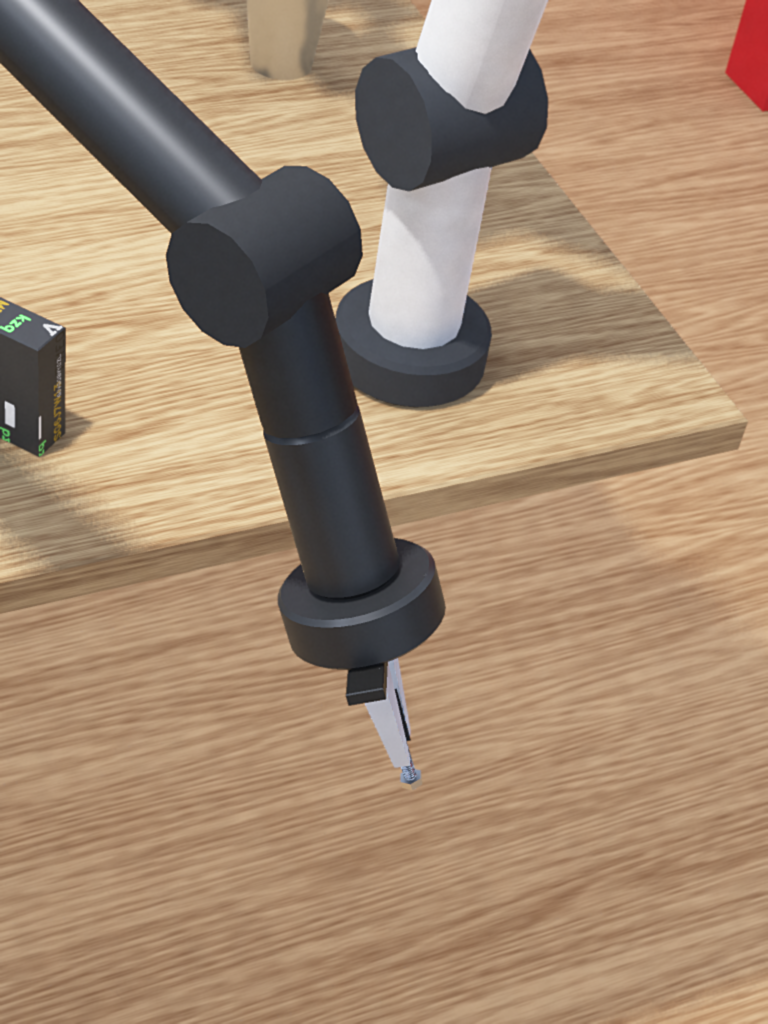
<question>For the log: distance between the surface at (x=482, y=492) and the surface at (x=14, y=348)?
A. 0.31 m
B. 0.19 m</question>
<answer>A</answer>
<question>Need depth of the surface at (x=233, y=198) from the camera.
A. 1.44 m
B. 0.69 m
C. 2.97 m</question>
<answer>B</answer>
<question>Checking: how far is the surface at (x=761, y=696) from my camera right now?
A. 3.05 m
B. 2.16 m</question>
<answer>B</answer>
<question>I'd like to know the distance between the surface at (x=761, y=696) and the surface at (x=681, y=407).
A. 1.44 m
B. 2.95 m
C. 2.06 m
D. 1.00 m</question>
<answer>D</answer>
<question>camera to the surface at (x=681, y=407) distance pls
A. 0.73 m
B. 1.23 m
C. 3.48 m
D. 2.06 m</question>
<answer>B</answer>
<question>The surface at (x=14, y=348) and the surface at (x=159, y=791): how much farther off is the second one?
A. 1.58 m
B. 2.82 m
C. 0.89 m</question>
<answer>C</answer>
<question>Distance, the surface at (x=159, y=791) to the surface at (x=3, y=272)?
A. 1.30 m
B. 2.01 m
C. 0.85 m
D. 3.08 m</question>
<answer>C</answer>
